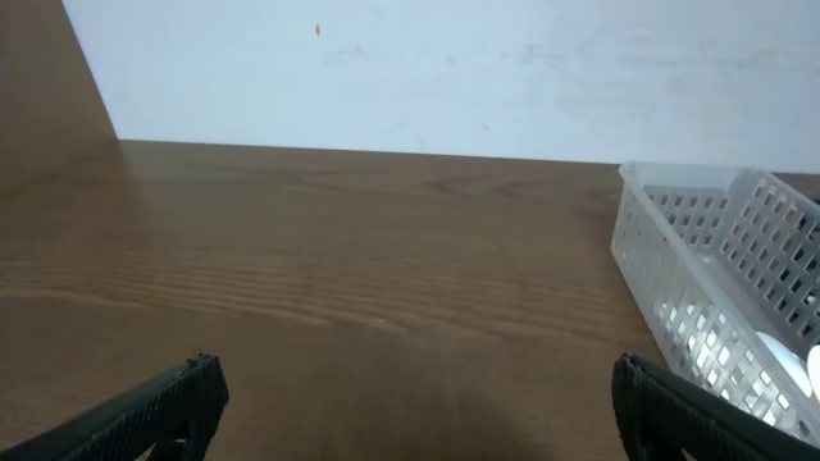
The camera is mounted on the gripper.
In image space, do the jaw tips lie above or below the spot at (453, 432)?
In the picture, the jaw tips are above the spot at (453, 432).

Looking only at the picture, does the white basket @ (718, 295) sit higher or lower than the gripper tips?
In the picture, the white basket @ (718, 295) appears higher than the gripper tips.

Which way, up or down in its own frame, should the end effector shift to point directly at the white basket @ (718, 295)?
Move down.

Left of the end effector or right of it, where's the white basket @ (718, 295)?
Right, that's it.

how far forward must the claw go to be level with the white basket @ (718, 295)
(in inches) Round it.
The white basket @ (718, 295) is 5 in ahead.

